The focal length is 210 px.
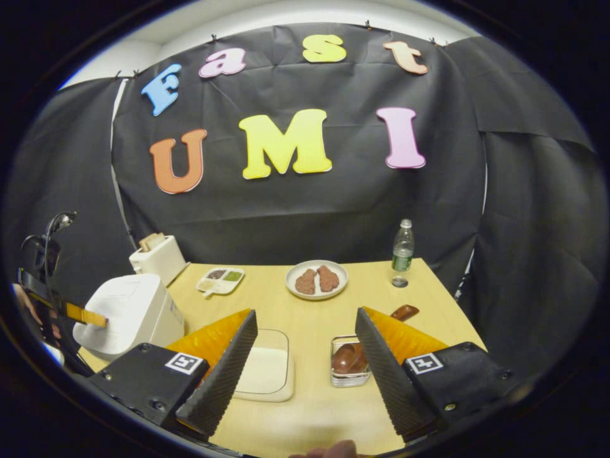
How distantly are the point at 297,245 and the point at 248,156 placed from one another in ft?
1.541

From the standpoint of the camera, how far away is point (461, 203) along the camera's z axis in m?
0.743

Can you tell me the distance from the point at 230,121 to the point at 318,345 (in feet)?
3.125

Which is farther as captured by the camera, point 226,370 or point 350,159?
point 350,159

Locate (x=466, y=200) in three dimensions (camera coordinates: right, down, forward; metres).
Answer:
(0.761, -0.160, 0.733)

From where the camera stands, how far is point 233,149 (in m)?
0.758

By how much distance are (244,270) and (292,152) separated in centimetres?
56.3

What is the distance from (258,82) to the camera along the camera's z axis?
0.670m

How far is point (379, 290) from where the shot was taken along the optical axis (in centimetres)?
57.0

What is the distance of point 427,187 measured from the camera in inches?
29.52

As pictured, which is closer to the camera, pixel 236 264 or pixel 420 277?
pixel 420 277

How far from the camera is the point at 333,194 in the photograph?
0.795 metres

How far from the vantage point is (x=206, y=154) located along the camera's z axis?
0.751 m

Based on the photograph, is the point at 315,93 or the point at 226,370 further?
the point at 315,93

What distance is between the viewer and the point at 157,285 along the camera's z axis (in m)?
0.362

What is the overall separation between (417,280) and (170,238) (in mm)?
944

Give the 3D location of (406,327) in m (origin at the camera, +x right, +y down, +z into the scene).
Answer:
(0.063, 0.068, 0.100)
